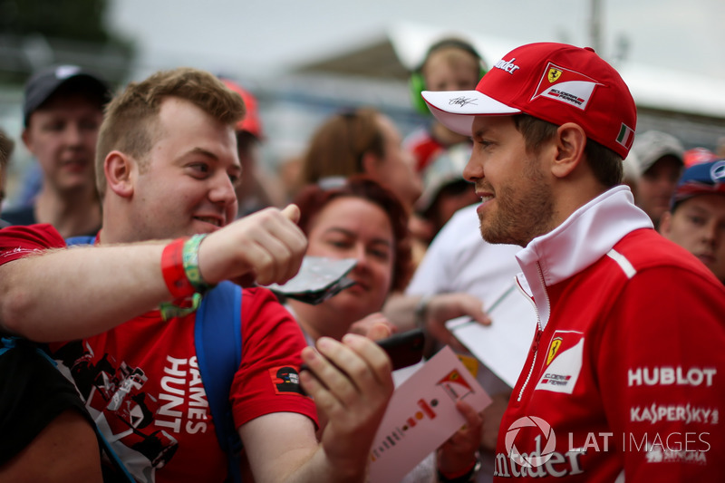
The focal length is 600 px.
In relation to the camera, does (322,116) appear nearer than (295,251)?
No

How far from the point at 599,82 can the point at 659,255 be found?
632mm

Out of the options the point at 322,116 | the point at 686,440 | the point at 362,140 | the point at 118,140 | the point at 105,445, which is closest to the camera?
the point at 686,440

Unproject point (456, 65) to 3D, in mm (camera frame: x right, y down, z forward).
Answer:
(641, -1201, 4113)

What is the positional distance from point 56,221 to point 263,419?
244cm

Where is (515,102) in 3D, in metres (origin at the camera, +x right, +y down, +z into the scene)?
(0.47, -0.43, 1.87)

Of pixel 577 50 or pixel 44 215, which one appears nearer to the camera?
pixel 577 50

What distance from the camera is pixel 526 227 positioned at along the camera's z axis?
187 cm

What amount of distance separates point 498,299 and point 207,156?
1.37 meters

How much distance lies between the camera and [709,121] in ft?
21.2

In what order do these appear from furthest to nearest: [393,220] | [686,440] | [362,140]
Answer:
[362,140]
[393,220]
[686,440]

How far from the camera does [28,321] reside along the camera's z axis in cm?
143

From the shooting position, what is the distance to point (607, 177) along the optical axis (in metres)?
1.86

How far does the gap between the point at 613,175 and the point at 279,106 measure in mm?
9082

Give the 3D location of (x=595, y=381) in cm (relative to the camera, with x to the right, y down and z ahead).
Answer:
(58, 35, 150)

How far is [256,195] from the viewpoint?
512cm

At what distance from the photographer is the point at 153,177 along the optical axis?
2.02 metres

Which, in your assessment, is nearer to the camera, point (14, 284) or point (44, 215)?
point (14, 284)

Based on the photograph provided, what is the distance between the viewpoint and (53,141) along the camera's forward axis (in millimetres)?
3566

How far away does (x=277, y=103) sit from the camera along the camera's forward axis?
1038 centimetres

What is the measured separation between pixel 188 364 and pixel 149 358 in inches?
4.5

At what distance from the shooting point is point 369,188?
318cm

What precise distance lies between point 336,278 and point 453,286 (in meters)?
1.40
